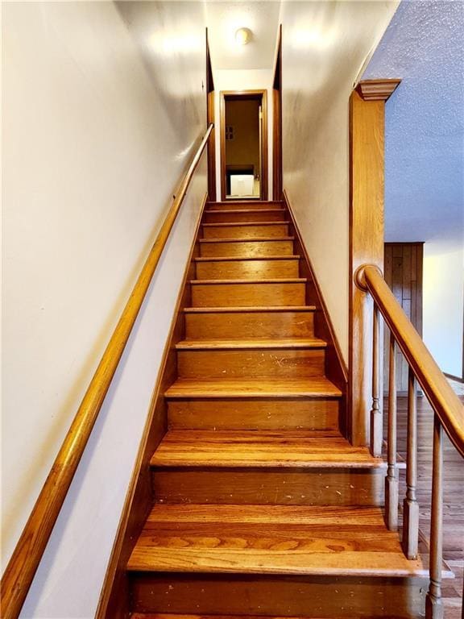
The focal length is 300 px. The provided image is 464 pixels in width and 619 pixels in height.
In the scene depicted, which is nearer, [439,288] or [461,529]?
[461,529]

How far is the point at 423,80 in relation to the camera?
104 cm

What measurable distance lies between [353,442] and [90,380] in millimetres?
1052

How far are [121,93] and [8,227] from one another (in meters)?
0.72

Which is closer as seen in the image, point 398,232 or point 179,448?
point 179,448

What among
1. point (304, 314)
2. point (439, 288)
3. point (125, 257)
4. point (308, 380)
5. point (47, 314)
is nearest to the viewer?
point (47, 314)

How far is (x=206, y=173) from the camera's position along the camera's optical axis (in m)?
3.33

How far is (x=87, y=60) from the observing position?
799 mm

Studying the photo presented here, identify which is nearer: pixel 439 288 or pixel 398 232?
pixel 398 232

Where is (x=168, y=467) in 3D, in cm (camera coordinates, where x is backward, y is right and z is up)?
(-118, -25, -62)

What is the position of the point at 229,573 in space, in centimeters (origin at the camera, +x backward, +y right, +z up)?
(-96, -1, -85)

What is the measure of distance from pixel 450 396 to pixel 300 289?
131 centimetres

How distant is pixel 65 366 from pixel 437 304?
6.61m

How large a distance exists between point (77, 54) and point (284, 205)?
2640mm

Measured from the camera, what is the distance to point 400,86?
3.58 feet

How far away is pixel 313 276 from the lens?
187 cm

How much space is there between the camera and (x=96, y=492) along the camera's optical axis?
2.69ft

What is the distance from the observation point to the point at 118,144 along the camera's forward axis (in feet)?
3.20

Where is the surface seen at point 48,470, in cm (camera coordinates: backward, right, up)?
(-63, -38, -34)

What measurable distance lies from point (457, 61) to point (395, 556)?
5.18 ft

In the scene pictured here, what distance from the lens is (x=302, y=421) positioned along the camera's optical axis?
139 cm

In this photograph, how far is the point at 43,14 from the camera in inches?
25.5

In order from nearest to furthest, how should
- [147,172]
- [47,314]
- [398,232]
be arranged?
1. [47,314]
2. [147,172]
3. [398,232]
